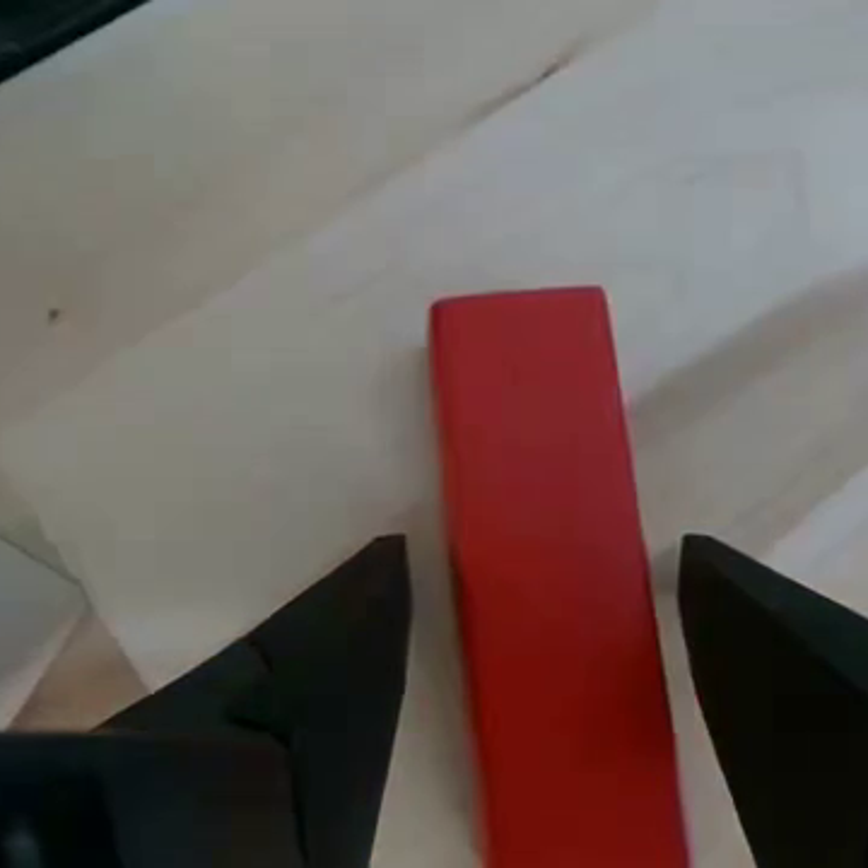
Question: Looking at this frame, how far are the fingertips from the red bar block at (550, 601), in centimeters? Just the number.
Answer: 1.5

